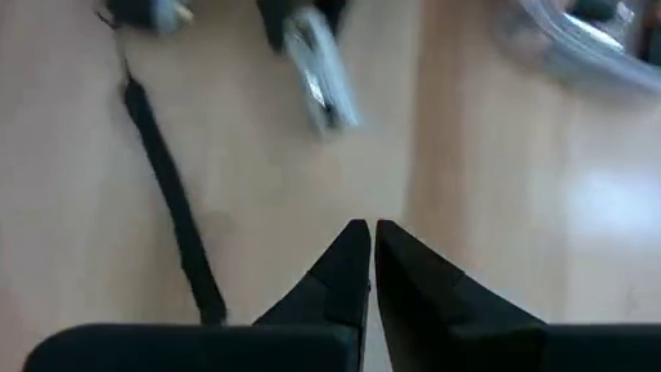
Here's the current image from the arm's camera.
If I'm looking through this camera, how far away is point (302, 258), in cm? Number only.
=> 19
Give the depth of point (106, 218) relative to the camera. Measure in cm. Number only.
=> 17
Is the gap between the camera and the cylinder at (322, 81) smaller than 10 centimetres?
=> No.
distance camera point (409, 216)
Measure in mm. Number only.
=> 199
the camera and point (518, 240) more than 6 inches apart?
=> Yes.
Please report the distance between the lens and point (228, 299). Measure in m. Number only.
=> 0.18
